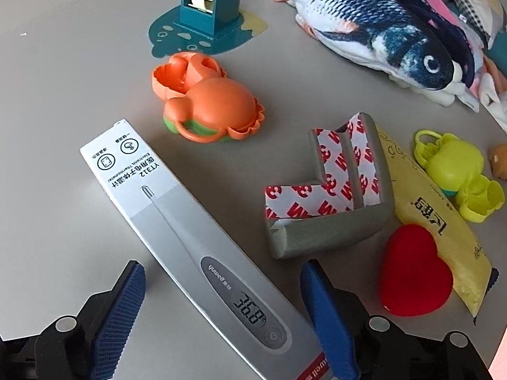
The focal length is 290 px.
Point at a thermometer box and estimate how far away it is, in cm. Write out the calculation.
Position in the image: (216, 275)
Edges: (195, 305), (248, 257)
Size in the image = √((248 − 195)² + (305 − 257)²) = 72 px
Actual size ≈ 2.6 cm
Depth = focal length × actual size / size in the image = 290 × 2.6 / 72 = 10.5 cm
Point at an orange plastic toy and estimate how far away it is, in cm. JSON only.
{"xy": [208, 108], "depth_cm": 13.2}
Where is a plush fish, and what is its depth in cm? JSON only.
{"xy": [342, 10], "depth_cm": 16.9}
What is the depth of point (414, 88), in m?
0.20
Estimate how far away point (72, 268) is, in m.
0.12
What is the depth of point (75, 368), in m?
0.06
